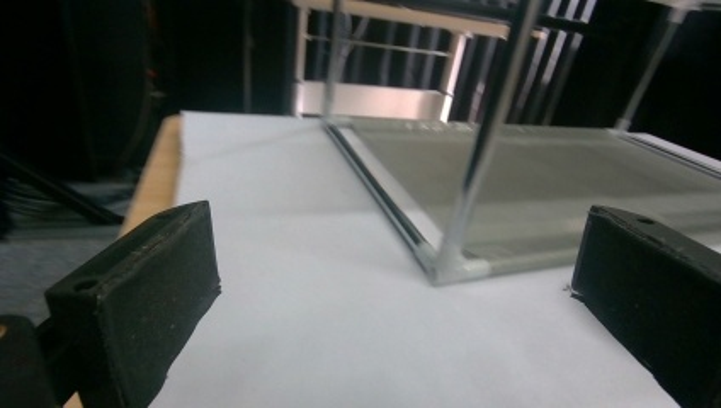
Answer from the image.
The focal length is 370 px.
the spot at pixel (359,254) depth value ... 22 centimetres
more remote of the spot at pixel (514,339) and the spot at pixel (327,169) ... the spot at pixel (327,169)
depth diff the spot at pixel (198,124) - the spot at pixel (502,315) ... 17 centimetres
